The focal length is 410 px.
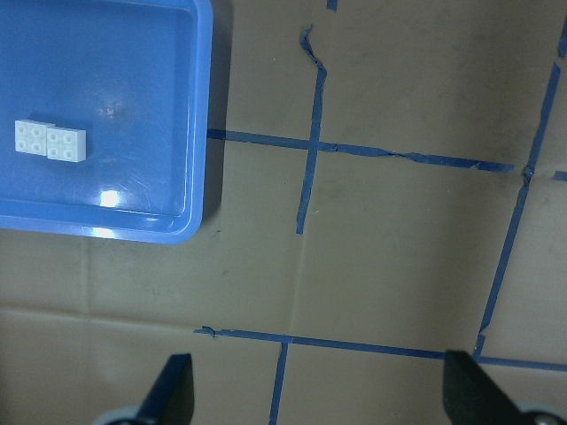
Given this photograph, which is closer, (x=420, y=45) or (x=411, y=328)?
(x=420, y=45)

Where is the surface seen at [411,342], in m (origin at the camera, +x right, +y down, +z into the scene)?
(0.156, 0.160, 0.509)

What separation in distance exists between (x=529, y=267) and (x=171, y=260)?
0.42 m

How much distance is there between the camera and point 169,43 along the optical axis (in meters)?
0.42

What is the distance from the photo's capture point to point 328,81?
16.81 inches

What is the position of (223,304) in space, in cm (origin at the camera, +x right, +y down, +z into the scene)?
(-7.5, 11.1, 49.8)

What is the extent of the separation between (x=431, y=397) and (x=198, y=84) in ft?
1.55

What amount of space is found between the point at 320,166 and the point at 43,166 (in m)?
0.31

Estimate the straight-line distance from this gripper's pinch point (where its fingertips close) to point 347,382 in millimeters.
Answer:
405

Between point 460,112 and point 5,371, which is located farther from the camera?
point 5,371

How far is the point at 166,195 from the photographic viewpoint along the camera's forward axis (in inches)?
18.24

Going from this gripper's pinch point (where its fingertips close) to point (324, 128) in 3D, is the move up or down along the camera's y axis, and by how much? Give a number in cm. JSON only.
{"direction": "up", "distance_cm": 14.7}

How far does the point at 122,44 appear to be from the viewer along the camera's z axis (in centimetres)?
42.1

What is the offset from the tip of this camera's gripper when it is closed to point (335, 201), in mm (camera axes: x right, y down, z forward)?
(44, -70, 302)

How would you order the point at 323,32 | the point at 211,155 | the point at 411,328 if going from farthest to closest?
the point at 411,328
the point at 211,155
the point at 323,32

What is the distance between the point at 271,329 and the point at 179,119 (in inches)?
10.63

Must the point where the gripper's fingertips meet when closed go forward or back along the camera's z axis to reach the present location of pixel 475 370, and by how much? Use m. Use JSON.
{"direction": "back", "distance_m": 0.033}

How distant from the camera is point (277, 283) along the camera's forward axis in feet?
1.61

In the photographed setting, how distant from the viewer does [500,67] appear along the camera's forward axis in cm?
42.2

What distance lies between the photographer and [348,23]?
0.41 metres

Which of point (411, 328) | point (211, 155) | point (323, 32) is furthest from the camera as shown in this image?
point (411, 328)

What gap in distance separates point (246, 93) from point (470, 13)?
23.7 centimetres

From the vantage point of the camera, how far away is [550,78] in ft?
1.39

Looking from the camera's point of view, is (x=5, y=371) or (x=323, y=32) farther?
(x=5, y=371)

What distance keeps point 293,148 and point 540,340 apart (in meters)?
0.39

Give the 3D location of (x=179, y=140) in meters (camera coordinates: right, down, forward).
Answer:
(-0.115, -0.078, 0.447)

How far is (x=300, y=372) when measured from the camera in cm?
52.3
